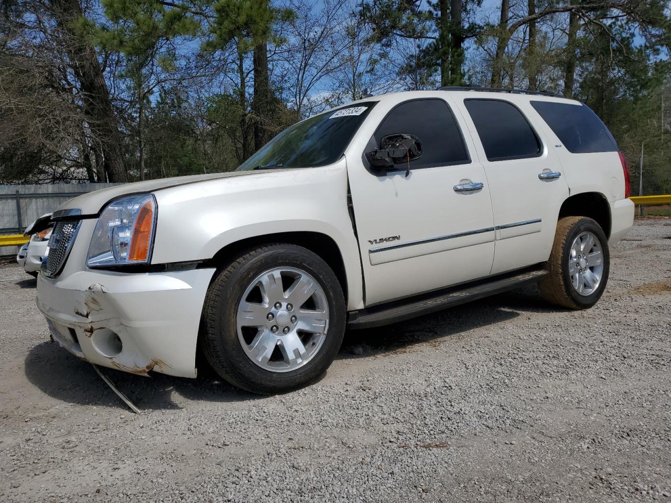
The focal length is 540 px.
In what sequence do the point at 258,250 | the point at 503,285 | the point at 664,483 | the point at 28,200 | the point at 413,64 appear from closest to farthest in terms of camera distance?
the point at 664,483 → the point at 258,250 → the point at 503,285 → the point at 28,200 → the point at 413,64

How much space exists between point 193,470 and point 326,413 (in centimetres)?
78

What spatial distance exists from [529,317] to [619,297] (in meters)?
1.23

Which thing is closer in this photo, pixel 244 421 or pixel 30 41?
pixel 244 421

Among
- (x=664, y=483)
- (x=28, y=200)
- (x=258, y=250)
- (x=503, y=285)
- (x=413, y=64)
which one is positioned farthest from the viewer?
(x=413, y=64)

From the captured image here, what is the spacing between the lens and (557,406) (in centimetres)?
284

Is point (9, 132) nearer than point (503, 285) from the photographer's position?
No

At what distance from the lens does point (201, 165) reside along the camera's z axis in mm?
20047

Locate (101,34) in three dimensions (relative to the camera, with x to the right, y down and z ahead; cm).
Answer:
(-523, -486, 1209)

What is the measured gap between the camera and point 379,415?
2805 mm

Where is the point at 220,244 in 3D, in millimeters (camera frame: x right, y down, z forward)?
(-609, -38, 2873)

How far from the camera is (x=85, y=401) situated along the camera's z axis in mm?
3156

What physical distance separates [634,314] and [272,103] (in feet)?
41.2

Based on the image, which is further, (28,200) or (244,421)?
(28,200)

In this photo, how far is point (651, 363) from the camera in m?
3.43

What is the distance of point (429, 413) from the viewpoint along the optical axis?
9.24 ft

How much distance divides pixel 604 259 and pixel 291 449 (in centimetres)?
374

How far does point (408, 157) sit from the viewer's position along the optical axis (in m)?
3.51

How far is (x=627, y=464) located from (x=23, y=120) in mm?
15801

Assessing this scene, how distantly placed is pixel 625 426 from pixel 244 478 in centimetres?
180

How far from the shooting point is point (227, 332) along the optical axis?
2.89 metres

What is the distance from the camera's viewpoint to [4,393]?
3.33 metres

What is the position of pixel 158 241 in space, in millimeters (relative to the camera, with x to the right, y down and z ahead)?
(-903, -49, 2756)
